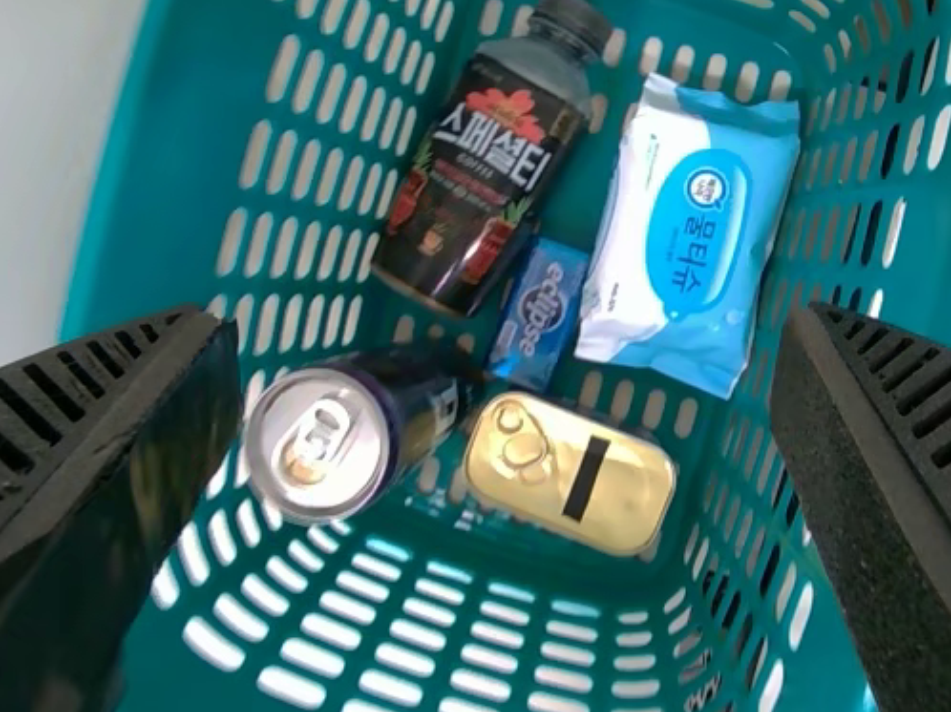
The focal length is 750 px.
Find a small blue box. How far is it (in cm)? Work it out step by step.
Position in the image: (543, 308)
Endpoints: (507, 303), (574, 325)
Size in pixels = √((574 − 507)² + (325 − 303)²) = 71 px
Real size ≈ 3.6 cm
Depth = focal length × real size / size in pixels = 750 × 3.6 / 71 = 38.0 cm
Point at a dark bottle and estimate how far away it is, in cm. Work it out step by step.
Position in the image: (487, 161)
Endpoints: (440, 117), (553, 177)
Size in pixels = √((553 − 440)² + (177 − 117)²) = 128 px
Real size ≈ 6.0 cm
Depth = focal length × real size / size in pixels = 750 × 6.0 / 128 = 35.2 cm
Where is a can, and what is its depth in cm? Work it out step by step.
Position in the image: (352, 422)
Endpoints: (309, 367), (400, 478)
Size in pixels = √((400 − 309)² + (478 − 367)²) = 144 px
Real size ≈ 5.1 cm
Depth = focal length × real size / size in pixels = 750 × 5.1 / 144 = 26.6 cm
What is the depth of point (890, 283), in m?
0.247
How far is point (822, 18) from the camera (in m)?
0.353
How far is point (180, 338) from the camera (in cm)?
10.3
